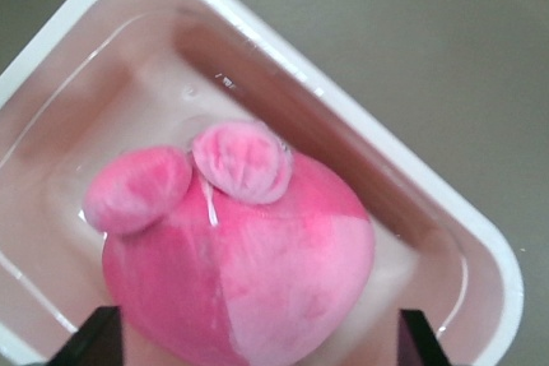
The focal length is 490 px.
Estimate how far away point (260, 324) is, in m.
0.321
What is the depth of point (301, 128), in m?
0.419
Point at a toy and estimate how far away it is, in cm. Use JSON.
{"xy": [240, 245], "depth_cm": 30.8}
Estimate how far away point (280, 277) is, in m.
0.319
